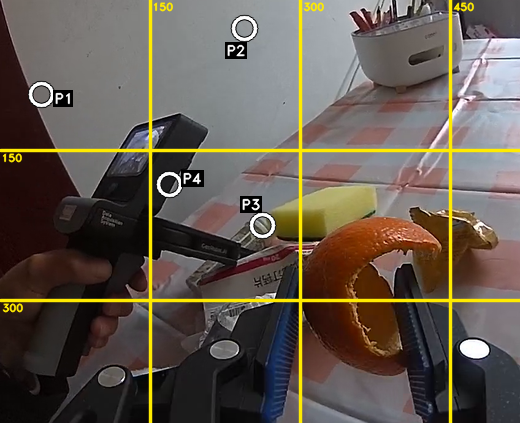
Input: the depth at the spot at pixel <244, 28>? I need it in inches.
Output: Measured from the camera, the spot at pixel <244, 28> is 30.9 inches away.
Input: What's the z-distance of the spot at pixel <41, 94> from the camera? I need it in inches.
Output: The distance between the camera and the spot at pixel <41, 94> comes out to 20.9 inches.
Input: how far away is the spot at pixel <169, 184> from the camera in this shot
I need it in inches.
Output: The spot at pixel <169, 184> appears at a camera distance of 10.4 inches.
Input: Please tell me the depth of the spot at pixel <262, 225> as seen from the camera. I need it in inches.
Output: The spot at pixel <262, 225> has a depth from the camera of 14.3 inches.
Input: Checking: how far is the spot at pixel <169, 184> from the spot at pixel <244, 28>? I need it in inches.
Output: The estimated distance from the spot at pixel <244, 28> to the spot at pixel <169, 184> is 25.6 inches.
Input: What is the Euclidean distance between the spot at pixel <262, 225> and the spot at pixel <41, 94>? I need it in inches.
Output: As the crow flies, the spot at pixel <262, 225> to the spot at pixel <41, 94> is 17.9 inches.
